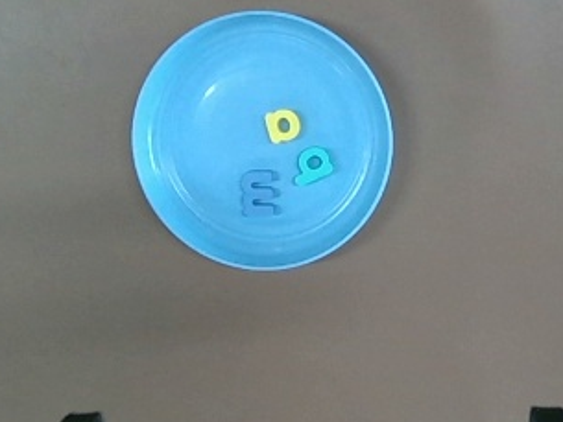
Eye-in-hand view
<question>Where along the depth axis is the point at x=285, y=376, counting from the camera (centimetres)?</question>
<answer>Roughly 60.9 cm.</answer>
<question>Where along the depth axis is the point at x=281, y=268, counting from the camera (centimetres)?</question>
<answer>Roughly 56.2 cm.</answer>
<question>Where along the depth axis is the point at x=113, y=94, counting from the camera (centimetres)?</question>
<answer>Roughly 57.7 cm.</answer>
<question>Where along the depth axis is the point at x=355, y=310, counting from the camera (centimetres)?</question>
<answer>Roughly 58.8 cm.</answer>
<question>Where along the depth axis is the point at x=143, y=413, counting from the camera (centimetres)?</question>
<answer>Roughly 63.4 cm.</answer>
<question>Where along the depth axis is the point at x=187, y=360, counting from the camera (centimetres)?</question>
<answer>Roughly 61.8 cm.</answer>
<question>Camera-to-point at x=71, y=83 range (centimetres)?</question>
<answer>Roughly 58.0 cm.</answer>
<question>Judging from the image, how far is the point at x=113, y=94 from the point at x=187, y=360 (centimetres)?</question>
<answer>Roughly 22.6 cm.</answer>
